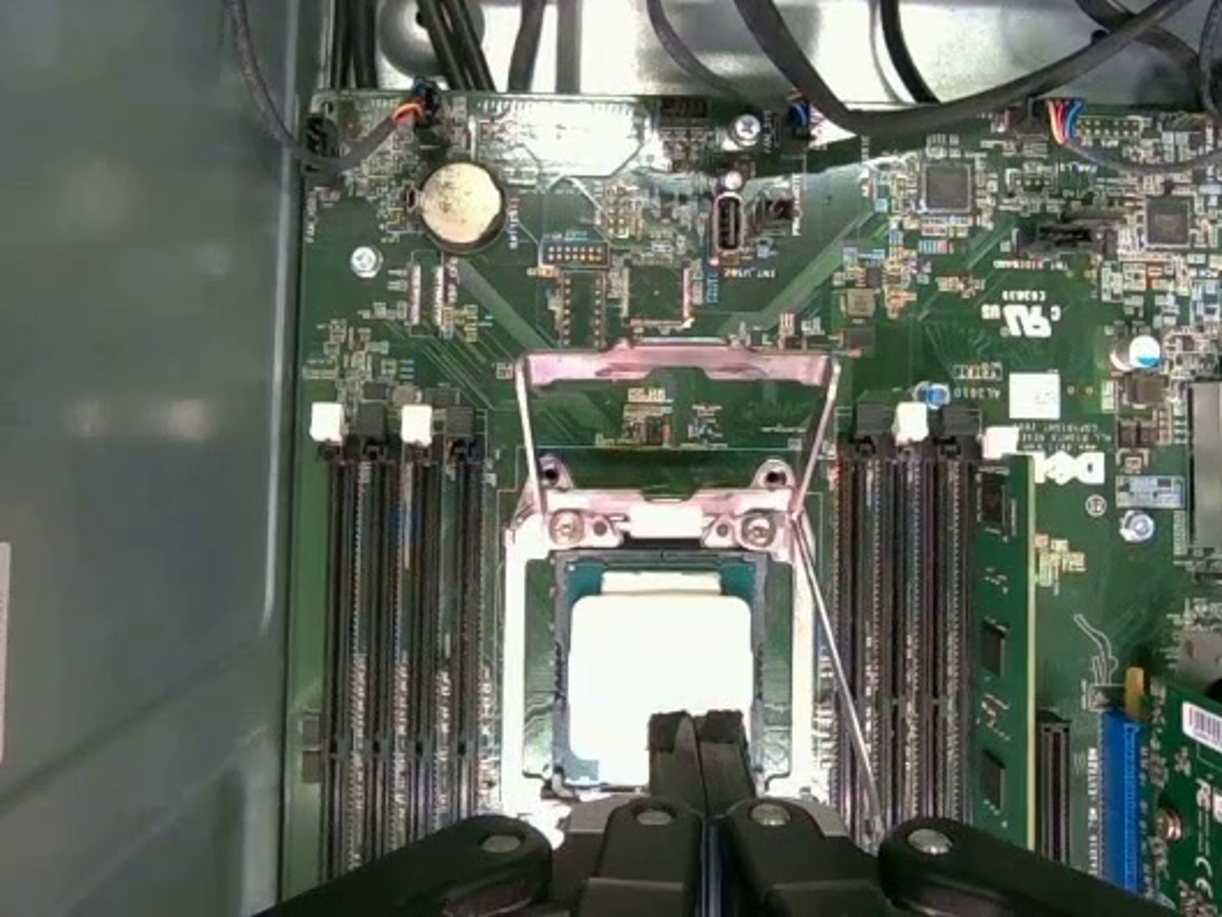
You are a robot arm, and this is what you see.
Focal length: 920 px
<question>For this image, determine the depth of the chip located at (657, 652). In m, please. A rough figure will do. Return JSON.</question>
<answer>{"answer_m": 0.22}</answer>
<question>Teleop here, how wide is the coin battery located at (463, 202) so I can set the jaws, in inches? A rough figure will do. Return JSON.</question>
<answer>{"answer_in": 1}</answer>
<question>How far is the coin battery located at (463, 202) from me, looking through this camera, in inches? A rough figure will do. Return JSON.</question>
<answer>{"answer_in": 9}</answer>
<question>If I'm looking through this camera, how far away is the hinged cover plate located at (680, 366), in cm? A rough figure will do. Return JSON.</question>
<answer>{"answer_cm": 23}</answer>
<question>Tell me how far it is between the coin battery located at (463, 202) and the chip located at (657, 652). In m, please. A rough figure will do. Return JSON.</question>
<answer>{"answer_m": 0.12}</answer>
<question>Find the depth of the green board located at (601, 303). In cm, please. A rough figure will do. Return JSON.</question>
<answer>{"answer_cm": 23}</answer>
